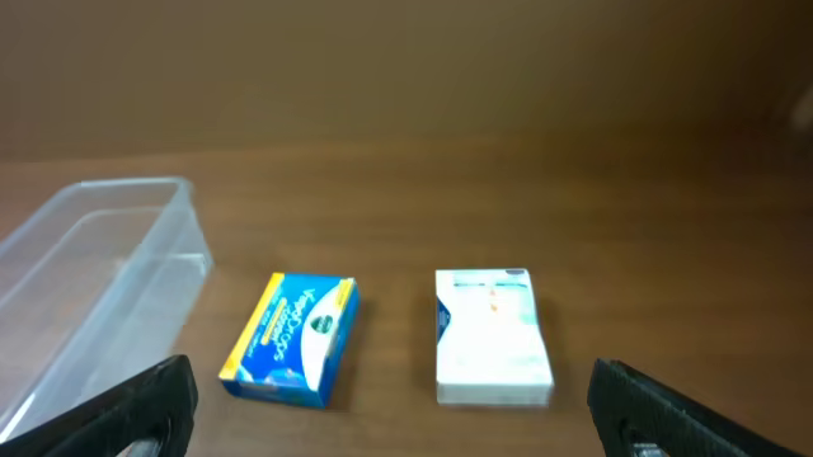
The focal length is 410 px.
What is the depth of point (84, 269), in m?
0.453
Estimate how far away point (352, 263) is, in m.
0.432
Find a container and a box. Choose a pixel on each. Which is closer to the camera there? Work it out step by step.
Container: at (106, 259), depth ≈ 45.7 cm
Box: at (281, 367), depth ≈ 31.4 cm
Comparison: 31.4 < 45.7
Closer: box
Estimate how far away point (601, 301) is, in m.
0.373
